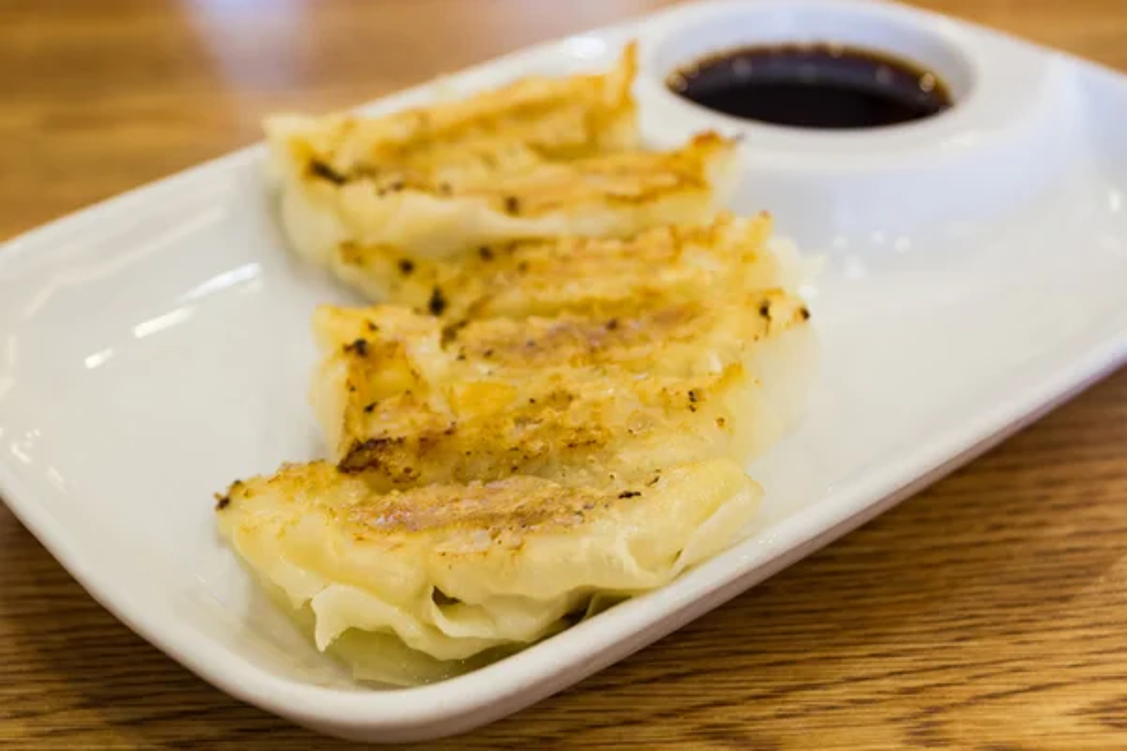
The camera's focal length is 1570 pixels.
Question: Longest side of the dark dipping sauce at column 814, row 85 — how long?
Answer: 2.6 inches.

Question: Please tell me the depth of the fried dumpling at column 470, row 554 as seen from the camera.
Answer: 8.7 inches.

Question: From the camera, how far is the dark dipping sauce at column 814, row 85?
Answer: 14.5 inches.

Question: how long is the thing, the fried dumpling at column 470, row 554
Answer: 2.8 inches.

